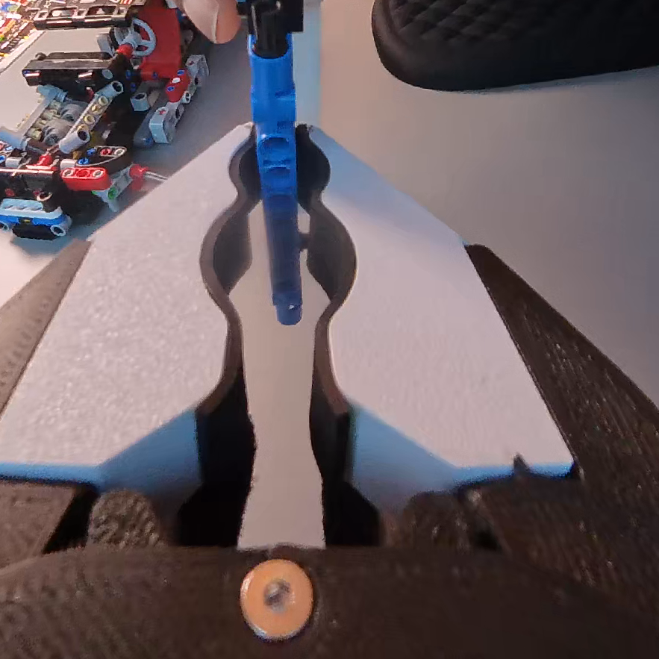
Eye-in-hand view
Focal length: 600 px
Q: From the viewpoint of this shot, is the grey table at (535, 208) under 0.4 metres away?
A: Yes.
Q: By how much does the camera's distance to pixel (358, 33) exceed its distance to the blue beam at (275, 169)? In metres, please. Reply in plain English.
A: Depth difference is 0.242 metres.
Q: Compute the depth of pixel (217, 413) in camera coordinates. In metres, please. Reply in plain English.
A: 0.074 metres, roughly.
Q: Roughly how much farther back than pixel (490, 484) is pixel (587, 200)? In metres, please. Reply in plain English.
A: It's 0.192 metres deeper.
Q: For this image, determine the depth of the half-built car chassis at (77, 130). In metres, please. Reply in plain English.
A: 0.264 metres.
Q: Is it more than 0.04 metres from the camera to pixel (527, 304)?
A: Yes.
